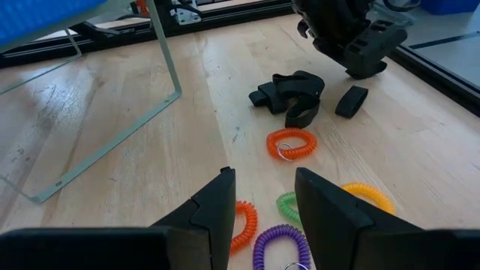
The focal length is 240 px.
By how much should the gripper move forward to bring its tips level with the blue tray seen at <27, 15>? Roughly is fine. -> About 11 centimetres, forward only.
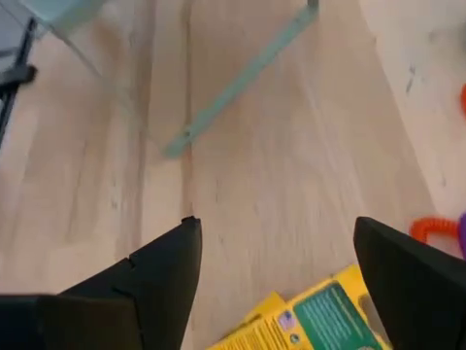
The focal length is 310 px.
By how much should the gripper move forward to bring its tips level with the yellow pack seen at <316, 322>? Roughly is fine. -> About 5 centimetres, forward only.
